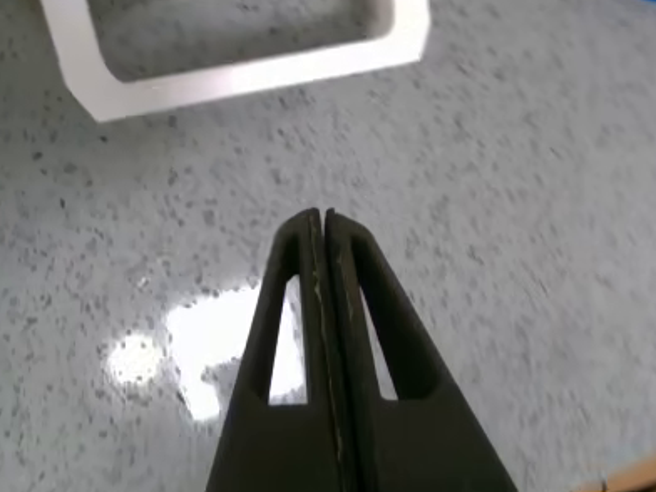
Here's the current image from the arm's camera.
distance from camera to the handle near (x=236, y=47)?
242 mm or so.
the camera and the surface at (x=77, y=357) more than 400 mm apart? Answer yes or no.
no
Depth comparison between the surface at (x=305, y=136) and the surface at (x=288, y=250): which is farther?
It's the surface at (x=305, y=136).
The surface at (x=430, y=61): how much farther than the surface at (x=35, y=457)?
Around 40 mm deeper.
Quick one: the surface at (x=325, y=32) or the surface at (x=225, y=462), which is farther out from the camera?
The farther one is the surface at (x=325, y=32).
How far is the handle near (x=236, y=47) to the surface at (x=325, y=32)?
Approximately 43 mm.
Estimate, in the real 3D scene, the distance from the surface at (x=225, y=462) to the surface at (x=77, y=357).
Straight line: 201 mm.
